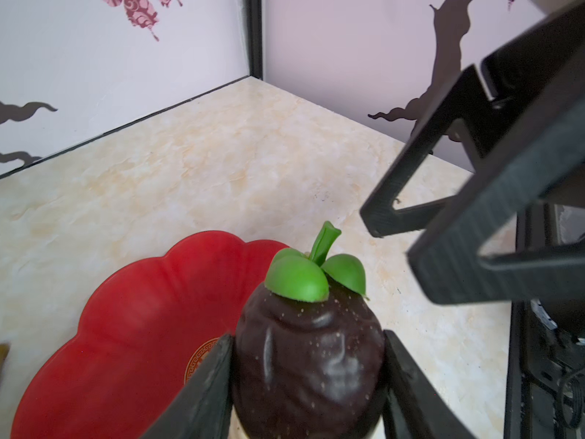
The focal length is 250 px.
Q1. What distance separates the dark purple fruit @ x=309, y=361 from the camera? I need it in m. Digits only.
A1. 0.072

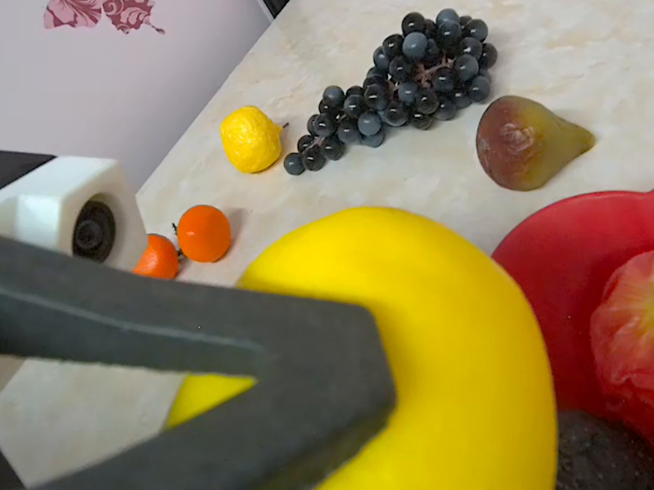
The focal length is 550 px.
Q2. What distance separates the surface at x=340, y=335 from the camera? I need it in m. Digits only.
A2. 0.074

